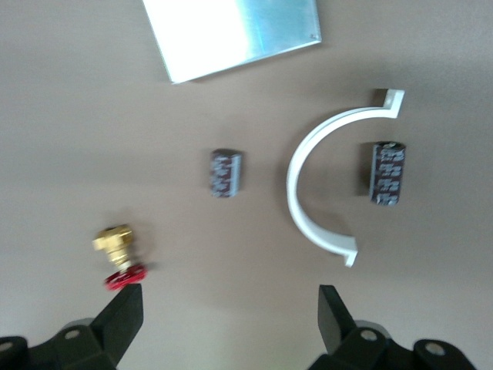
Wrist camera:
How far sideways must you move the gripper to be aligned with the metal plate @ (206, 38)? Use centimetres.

left 2.5 centimetres

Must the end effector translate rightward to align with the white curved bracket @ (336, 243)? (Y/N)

Y

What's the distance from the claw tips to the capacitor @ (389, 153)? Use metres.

approximately 0.215 metres

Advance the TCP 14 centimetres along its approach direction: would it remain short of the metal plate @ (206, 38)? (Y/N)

N

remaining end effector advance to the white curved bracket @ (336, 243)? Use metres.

approximately 0.180 metres

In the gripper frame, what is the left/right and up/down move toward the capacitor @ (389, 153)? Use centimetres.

right 14.6 centimetres; up 8.4 centimetres

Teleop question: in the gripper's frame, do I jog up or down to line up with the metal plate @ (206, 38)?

up

